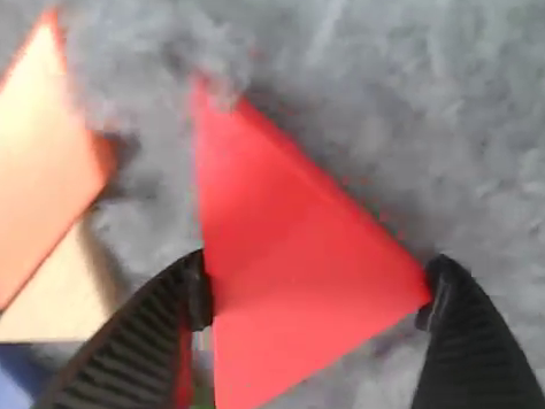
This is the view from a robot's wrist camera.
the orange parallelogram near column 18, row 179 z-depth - 106 millimeters
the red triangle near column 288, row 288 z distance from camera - 112 millimeters
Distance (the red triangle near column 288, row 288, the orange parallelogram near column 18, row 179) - 59 millimeters
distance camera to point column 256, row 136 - 96 millimeters
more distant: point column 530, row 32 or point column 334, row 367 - point column 334, row 367
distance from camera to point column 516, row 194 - 109 millimeters
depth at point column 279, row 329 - 118 millimeters
